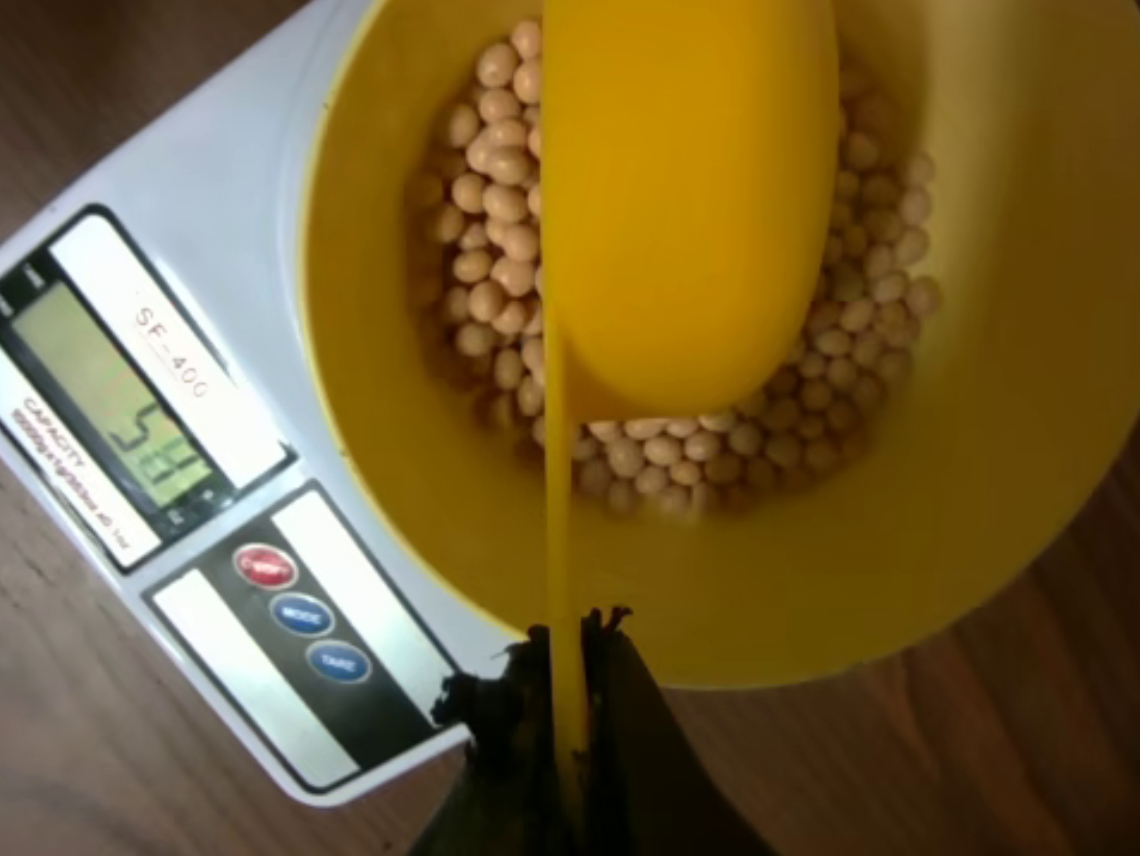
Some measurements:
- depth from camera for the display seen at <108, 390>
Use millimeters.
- I'd estimate 171 millimeters.
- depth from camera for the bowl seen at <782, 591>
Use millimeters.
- I'd estimate 130 millimeters.
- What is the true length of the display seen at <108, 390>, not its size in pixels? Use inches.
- Looks like 2.0 inches.
